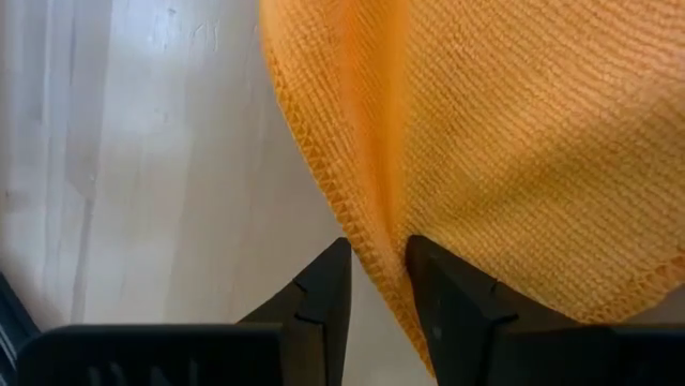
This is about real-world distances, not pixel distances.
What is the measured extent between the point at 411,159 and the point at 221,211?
8.9 centimetres

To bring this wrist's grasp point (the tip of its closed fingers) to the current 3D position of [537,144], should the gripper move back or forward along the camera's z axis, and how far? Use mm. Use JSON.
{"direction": "back", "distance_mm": 19}

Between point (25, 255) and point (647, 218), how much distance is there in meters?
0.406

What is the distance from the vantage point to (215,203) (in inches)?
6.02

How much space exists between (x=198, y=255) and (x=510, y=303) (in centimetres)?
14.1

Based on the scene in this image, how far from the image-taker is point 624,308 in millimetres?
85

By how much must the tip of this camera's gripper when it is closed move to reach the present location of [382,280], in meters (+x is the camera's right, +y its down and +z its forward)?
(0.001, 0.006, -0.007)

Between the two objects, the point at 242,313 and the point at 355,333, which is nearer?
the point at 355,333

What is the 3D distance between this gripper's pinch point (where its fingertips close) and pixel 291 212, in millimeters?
39

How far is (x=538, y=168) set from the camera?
3.61 inches

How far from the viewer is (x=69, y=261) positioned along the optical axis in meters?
0.249

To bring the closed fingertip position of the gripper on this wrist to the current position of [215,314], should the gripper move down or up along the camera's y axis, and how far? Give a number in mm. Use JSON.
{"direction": "down", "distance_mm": 36}

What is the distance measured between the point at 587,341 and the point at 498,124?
2.81 inches

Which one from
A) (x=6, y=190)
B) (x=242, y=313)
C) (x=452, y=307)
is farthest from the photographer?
(x=6, y=190)

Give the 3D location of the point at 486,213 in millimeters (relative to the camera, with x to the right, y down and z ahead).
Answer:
(41, 5, 100)

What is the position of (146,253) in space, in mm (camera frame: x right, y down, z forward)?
(-110, 32, 190)

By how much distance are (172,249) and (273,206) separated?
0.075 metres

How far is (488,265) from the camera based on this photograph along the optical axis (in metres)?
0.099

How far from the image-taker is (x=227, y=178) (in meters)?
0.148

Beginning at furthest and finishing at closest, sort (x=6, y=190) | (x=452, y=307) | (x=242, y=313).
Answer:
(x=6, y=190) > (x=242, y=313) > (x=452, y=307)

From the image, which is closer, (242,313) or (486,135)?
(486,135)

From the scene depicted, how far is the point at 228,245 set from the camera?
0.151 m

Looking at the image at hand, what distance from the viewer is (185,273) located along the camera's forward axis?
170 millimetres

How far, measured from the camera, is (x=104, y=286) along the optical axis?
223 millimetres

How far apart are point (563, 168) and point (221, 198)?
12.7cm

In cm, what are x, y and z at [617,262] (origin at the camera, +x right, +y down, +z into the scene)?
(6.8, 1.7, 8.6)

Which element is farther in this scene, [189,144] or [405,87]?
[189,144]
